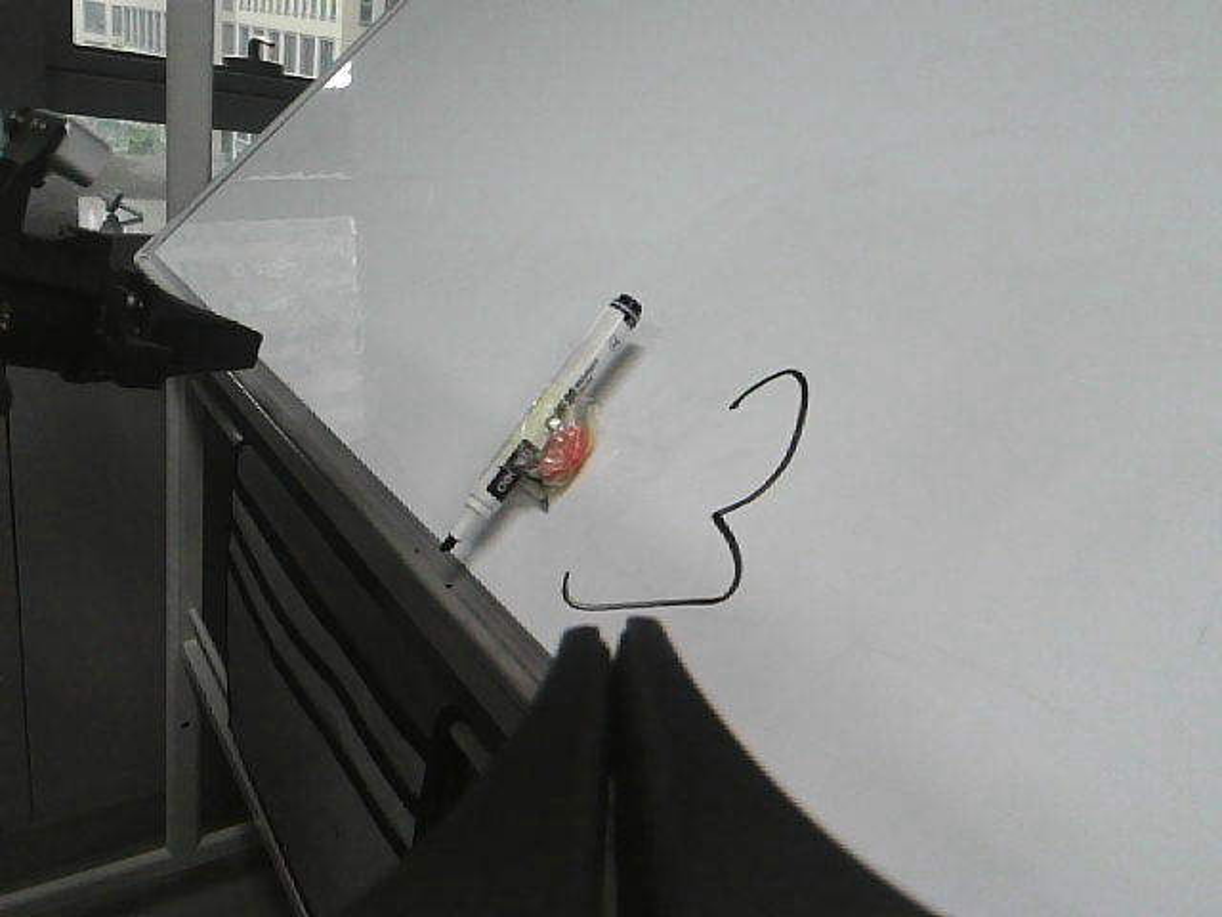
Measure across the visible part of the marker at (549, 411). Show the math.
Physical size ~ 13.7 cm
Opposite edges: (446, 550), (633, 299)
Size in the image = sqrt((633 - 446)**2 + (550 - 299)**2) = 313 px
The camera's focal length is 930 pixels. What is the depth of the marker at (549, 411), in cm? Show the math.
Distance = focal length * physical size / size in the image = 930 * 13.7 / 313 = 40.7 cm
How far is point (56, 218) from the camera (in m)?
0.44
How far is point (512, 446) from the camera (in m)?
0.40
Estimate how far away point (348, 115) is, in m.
0.79
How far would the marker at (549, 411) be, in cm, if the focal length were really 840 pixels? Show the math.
Distance = focal length * physical size / size in the image = 840 * 13.7 / 313 = 36.8 cm
